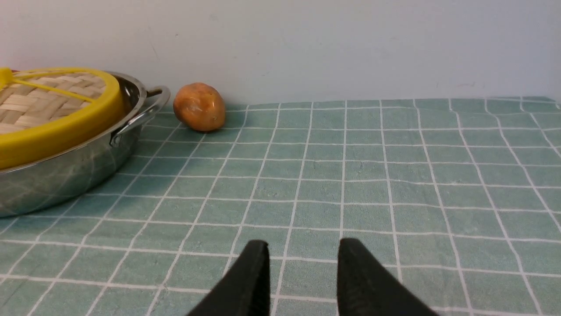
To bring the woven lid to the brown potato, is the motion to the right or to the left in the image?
right

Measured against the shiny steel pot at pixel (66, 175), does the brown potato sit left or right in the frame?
right

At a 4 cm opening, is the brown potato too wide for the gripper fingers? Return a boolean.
True

